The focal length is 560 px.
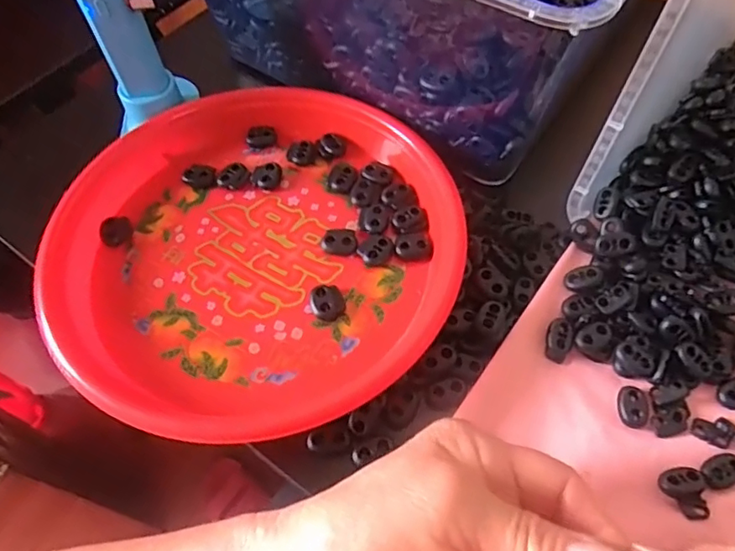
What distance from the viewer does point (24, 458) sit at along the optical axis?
1060mm

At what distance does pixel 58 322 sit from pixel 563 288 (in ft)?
0.92

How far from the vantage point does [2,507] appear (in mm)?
559

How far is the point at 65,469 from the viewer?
1.12 meters

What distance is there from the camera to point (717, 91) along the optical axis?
1.102ft

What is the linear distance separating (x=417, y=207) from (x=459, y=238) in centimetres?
4.8

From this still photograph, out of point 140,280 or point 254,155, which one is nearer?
point 140,280

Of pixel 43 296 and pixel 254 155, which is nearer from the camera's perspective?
pixel 43 296

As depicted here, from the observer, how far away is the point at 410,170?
36.6 centimetres

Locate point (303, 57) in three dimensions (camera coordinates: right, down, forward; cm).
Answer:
(-4.4, -14.9, 38.2)

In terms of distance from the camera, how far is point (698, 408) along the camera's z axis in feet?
0.97

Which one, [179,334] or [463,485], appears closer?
[463,485]

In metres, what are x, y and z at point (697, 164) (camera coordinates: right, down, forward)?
(0.195, -0.066, 0.330)

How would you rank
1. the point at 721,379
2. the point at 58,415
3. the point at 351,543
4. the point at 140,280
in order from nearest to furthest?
1. the point at 351,543
2. the point at 721,379
3. the point at 140,280
4. the point at 58,415

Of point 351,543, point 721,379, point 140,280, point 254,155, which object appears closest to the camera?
point 351,543

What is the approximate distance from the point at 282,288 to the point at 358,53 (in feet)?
0.50

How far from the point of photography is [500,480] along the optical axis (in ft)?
0.73

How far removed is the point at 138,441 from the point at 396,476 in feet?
3.75

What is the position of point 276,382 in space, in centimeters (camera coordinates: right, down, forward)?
(-4.9, 5.8, 30.2)

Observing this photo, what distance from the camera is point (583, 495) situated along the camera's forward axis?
0.22 metres

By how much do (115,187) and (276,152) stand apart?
107 millimetres

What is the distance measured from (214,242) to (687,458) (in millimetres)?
289

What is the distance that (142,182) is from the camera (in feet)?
1.22
